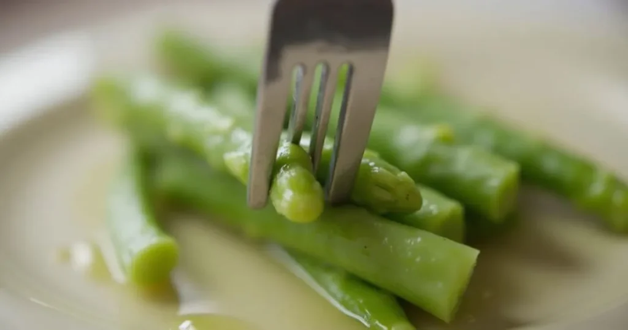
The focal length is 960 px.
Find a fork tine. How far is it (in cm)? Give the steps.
Location: (353, 131)
Edge pixels: (335, 203), (367, 69)
Size in the image = √((367 - 335)² + (203 - 69)²) = 138 px
Physical size ≈ 3.3 cm
Distance = focal length × physical size / size in the image = 960 × 3.3 / 138 = 23.0 cm
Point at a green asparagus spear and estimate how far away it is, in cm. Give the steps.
Location: (235, 148)
Edge pixels: (99, 91), (413, 211)
Size in the image = √((413 - 99)² + (211 - 91)²) = 336 px
Physical size ≈ 9.5 cm
Distance = focal length × physical size / size in the image = 960 × 9.5 / 336 = 27.1 cm
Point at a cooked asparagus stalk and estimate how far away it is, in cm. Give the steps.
Location: (337, 237)
Edge pixels: (156, 175), (465, 283)
Size in the image = √((465 - 156)² + (283 - 175)²) = 327 px
Physical size ≈ 8.3 cm
Distance = focal length × physical size / size in the image = 960 × 8.3 / 327 = 24.4 cm
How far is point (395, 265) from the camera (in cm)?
24.0
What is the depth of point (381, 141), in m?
0.283
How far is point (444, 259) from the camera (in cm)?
23.7
